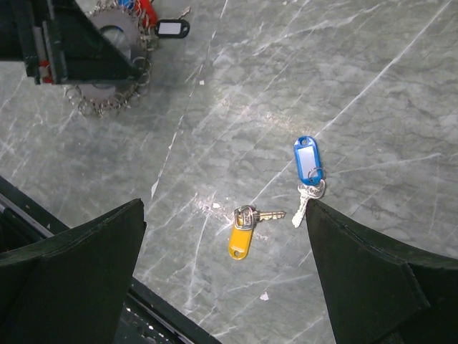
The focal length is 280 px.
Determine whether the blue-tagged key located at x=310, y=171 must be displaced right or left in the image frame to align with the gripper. Left
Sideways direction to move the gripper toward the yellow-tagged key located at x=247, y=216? Right
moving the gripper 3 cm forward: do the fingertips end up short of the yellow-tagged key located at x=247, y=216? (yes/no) Yes
